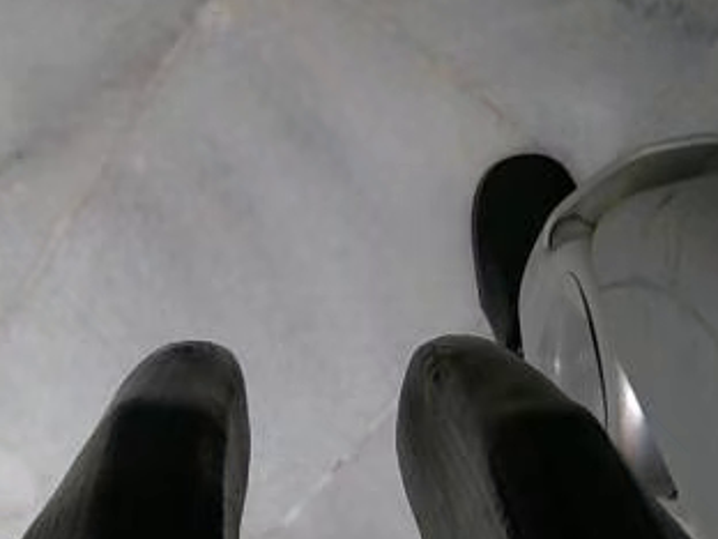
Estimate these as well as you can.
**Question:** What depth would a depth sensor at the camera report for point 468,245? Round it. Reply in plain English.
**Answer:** Somewhere near 25 inches.

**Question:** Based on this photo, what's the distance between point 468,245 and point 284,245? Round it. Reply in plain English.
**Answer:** My estimate is 5 inches.

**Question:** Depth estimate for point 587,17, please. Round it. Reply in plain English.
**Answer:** Its depth is about 24 inches.

